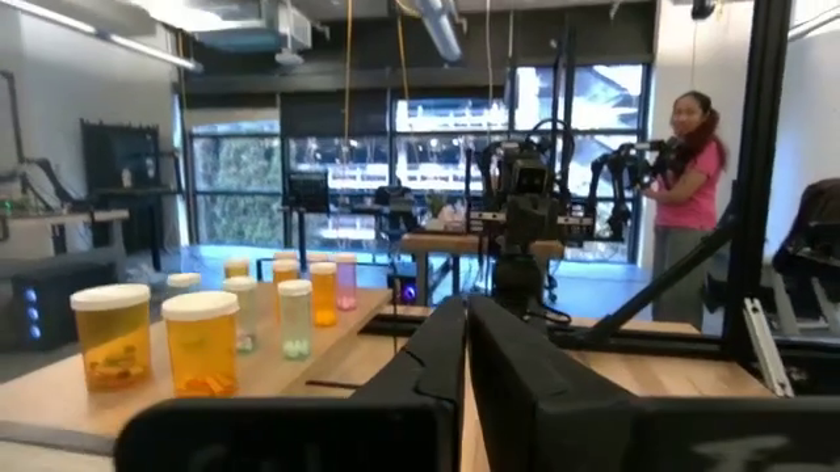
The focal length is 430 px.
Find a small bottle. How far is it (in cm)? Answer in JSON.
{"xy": [293, 289], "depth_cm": 33.6}
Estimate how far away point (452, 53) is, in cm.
403.2
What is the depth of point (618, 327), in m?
0.74
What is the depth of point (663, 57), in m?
3.79
